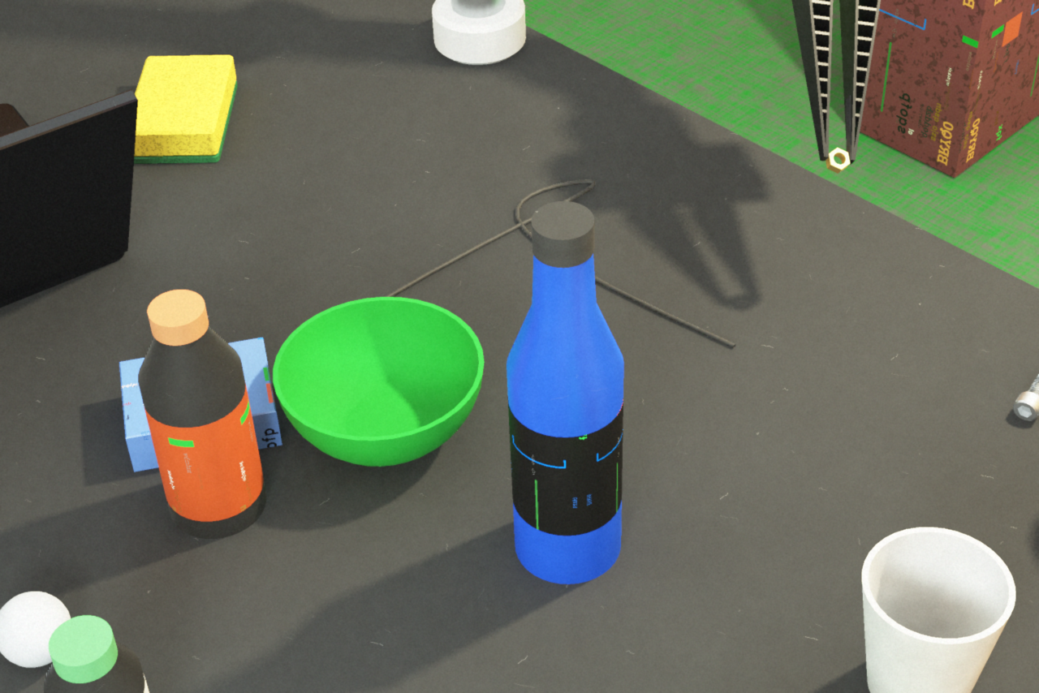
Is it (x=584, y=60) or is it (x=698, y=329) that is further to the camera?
(x=584, y=60)

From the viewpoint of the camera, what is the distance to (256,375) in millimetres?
1039

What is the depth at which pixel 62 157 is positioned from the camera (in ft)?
3.30

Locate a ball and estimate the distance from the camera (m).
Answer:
(30, 627), 0.892 m

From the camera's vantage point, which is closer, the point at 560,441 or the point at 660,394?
the point at 560,441

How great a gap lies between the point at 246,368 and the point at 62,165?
162 mm

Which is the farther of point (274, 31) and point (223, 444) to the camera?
point (274, 31)

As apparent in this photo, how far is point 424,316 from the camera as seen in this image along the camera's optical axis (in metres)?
1.05

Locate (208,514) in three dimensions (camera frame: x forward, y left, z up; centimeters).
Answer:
(96.7, 17.5, -9.4)

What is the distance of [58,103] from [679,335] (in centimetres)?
53.5

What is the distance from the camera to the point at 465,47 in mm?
1325

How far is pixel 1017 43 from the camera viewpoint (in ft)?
7.22

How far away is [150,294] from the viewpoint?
1144 millimetres

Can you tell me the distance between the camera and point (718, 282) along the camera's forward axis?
1.14 m

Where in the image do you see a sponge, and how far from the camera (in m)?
(183,109), 1.255 m

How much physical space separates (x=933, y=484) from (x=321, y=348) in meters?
0.37

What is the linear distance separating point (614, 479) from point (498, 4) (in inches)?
21.10

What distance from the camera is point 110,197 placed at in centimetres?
108.5

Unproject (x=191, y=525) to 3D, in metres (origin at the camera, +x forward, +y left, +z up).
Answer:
(0.976, 0.186, -0.102)
